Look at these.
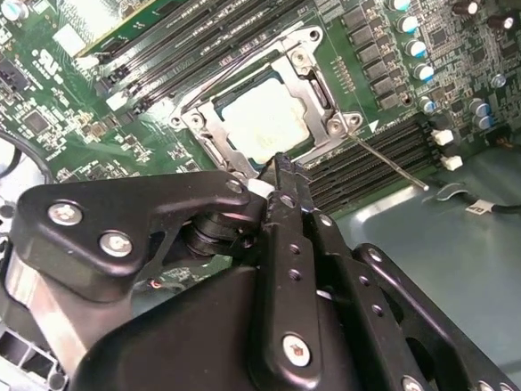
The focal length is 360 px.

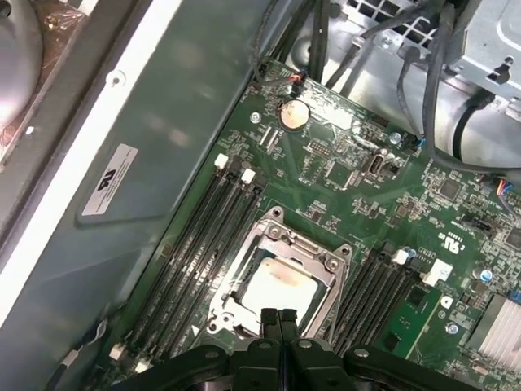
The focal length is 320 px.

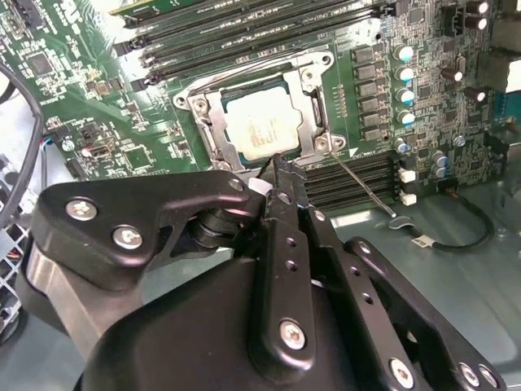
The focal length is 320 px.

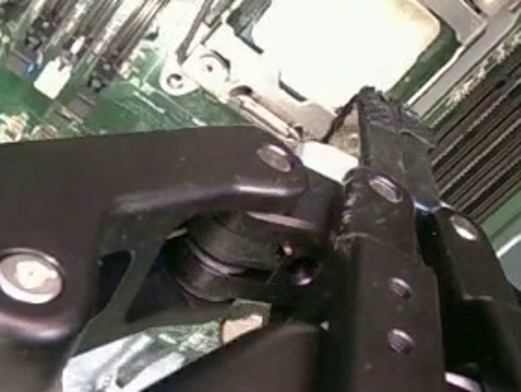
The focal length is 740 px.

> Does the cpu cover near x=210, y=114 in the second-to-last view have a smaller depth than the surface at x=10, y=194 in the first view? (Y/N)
Y
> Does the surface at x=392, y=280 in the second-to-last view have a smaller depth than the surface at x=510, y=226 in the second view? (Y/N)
Y
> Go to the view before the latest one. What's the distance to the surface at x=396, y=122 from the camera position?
21.5 cm
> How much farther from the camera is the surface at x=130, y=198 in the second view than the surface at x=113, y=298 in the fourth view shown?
5.4 cm
